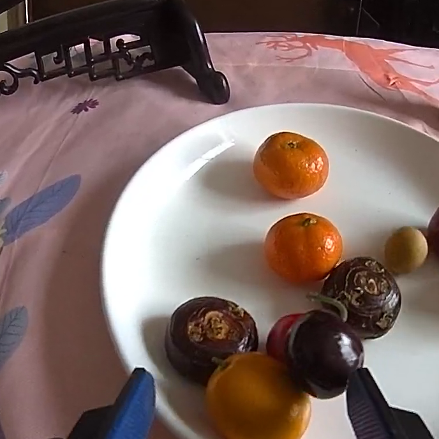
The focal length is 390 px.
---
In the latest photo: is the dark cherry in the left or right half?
right
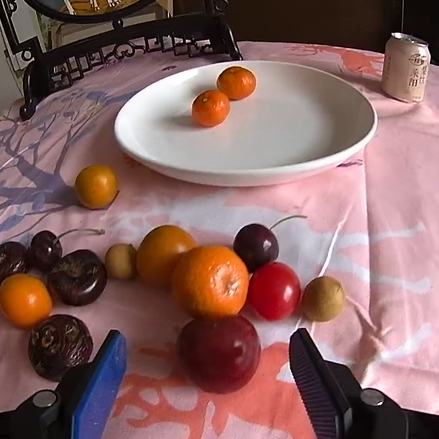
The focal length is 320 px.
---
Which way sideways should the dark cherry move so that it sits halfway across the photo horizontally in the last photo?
right
